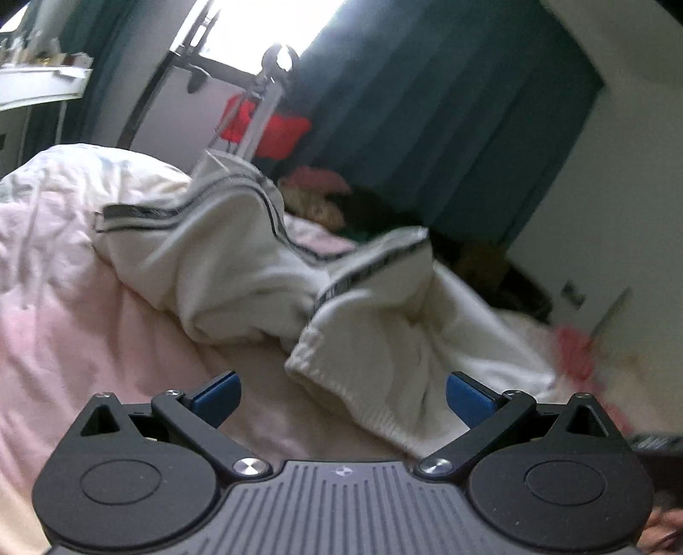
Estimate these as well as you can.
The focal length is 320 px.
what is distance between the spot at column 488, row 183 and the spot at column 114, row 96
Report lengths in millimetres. 2167
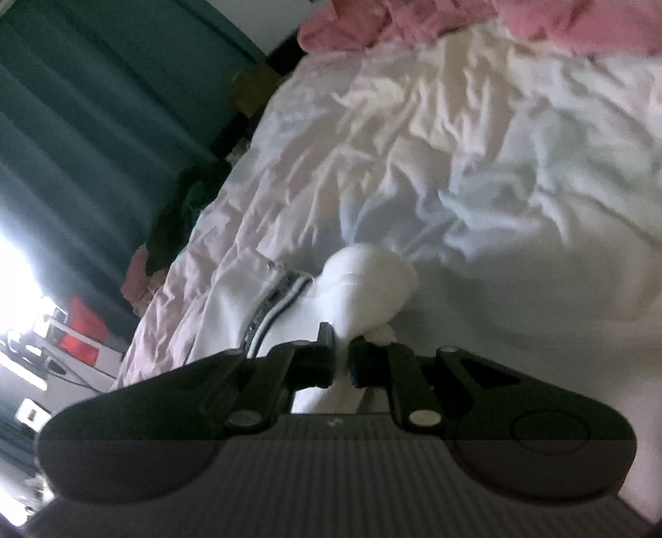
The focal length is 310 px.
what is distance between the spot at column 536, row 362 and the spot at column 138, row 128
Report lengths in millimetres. 1643
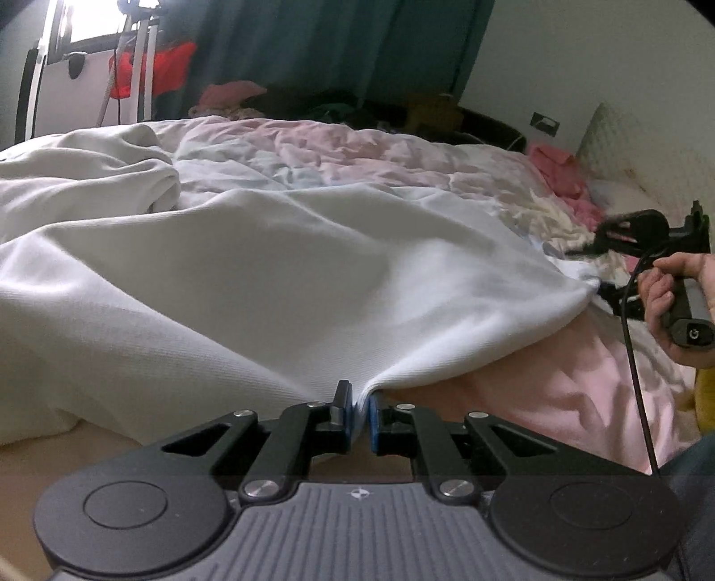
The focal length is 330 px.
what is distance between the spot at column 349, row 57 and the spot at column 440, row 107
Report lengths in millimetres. 522
